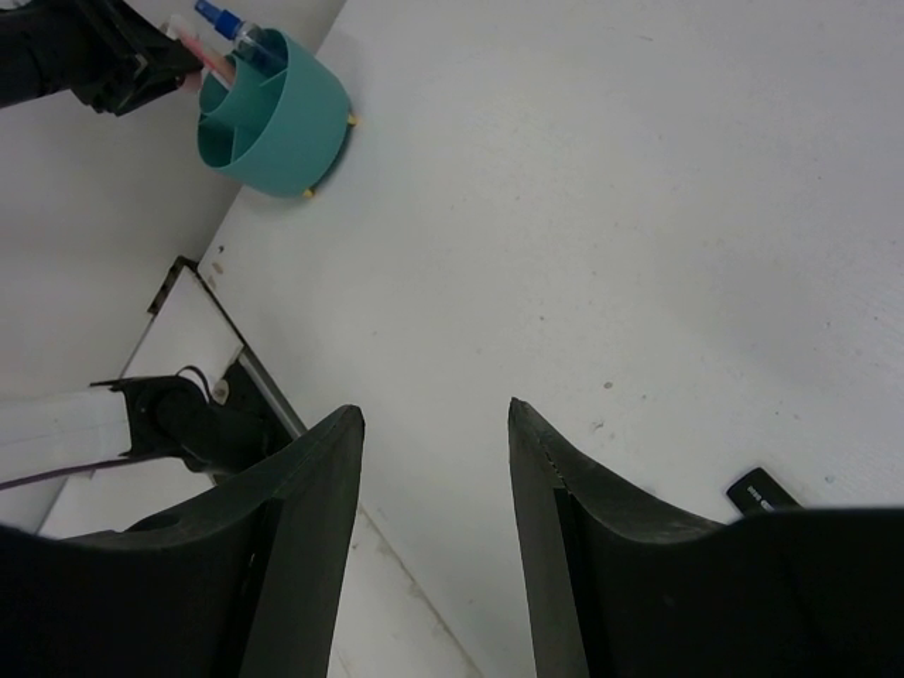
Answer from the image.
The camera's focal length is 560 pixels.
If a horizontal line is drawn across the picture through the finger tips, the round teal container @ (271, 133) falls above it.
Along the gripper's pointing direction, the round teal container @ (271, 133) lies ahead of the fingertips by 0.38 m.
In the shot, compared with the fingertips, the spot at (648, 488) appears lower.
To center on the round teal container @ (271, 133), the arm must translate left.
